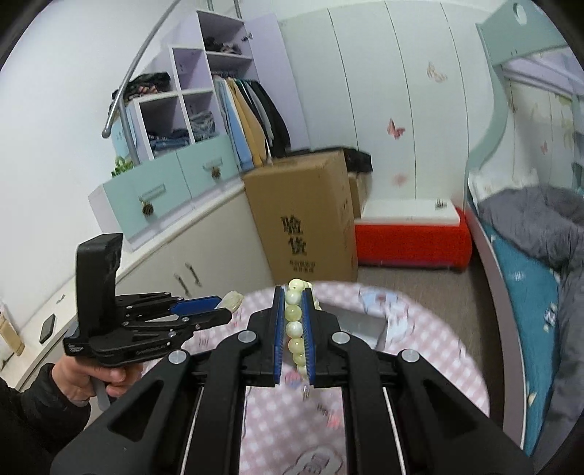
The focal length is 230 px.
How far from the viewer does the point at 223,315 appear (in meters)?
0.21

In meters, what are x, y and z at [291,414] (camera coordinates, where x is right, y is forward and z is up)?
(0.000, 0.230, -0.232)

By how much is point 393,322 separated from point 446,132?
4.499ft

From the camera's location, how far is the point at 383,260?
136.1 centimetres

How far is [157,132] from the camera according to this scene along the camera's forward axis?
94.8cm

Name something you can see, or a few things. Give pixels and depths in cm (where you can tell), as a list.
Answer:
- cardboard box (303, 216): 102.6 cm
- red bench (412, 238): 119.0 cm
- cream bead bracelet (295, 329)

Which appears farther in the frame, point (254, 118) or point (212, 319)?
point (254, 118)

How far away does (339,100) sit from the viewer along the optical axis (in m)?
1.27

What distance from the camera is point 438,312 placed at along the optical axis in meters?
1.00

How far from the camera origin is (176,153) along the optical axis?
2.785 ft

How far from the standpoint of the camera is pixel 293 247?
1.15 metres

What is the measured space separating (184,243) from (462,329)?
138.4 centimetres

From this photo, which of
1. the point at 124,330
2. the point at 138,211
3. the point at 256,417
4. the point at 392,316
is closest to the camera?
the point at 124,330

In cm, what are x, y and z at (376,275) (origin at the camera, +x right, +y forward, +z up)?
(56.7, 140.7, -24.5)

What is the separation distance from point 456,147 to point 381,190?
0.63m

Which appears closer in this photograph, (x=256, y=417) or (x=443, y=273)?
(x=256, y=417)

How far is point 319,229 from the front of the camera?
103.5 centimetres

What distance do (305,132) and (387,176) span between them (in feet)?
2.09
